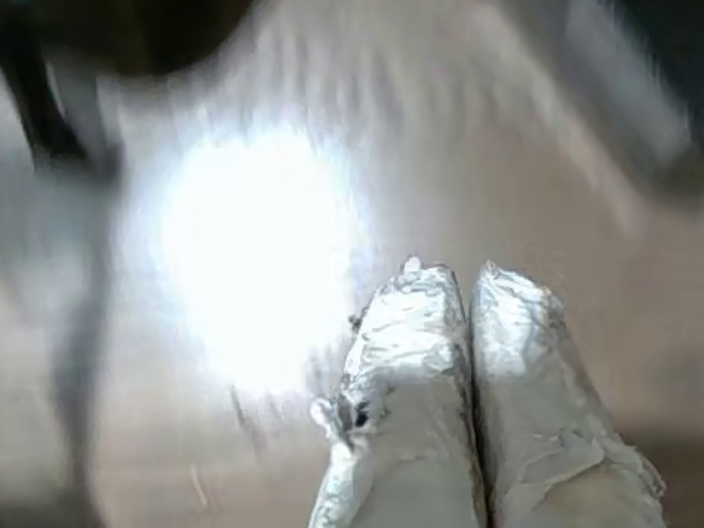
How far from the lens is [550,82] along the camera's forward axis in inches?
23.99

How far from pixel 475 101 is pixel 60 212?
272 millimetres

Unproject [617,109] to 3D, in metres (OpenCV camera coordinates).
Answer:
(0.146, -0.084, 0.532)

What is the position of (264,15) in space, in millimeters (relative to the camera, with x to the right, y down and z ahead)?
(-55, -156, 625)

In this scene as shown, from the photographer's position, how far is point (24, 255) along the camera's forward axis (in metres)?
0.619

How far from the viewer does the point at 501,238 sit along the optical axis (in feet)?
1.970

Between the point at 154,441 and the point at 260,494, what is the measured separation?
0.246ft

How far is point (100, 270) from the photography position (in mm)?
615

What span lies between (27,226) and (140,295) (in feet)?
0.281

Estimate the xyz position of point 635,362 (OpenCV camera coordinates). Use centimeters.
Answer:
(17.6, 6.2, 58.5)

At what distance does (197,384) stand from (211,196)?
0.392 feet

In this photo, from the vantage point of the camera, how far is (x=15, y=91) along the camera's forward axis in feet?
2.056

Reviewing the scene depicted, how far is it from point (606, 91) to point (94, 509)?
0.399 metres

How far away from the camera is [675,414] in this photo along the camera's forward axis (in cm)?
58.0

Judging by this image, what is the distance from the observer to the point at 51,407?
60.9cm

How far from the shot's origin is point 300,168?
61.4 cm

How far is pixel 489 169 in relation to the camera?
606mm
